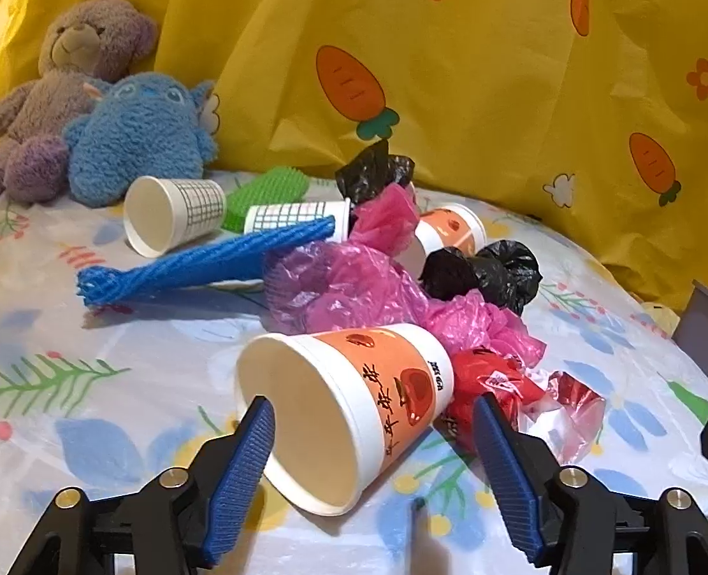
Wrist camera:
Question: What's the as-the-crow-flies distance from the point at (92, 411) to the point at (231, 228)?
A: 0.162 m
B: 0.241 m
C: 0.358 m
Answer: B: 0.241 m

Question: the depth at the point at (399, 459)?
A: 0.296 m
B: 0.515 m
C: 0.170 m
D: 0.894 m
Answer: C: 0.170 m

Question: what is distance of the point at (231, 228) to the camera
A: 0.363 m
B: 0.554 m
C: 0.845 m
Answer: A: 0.363 m

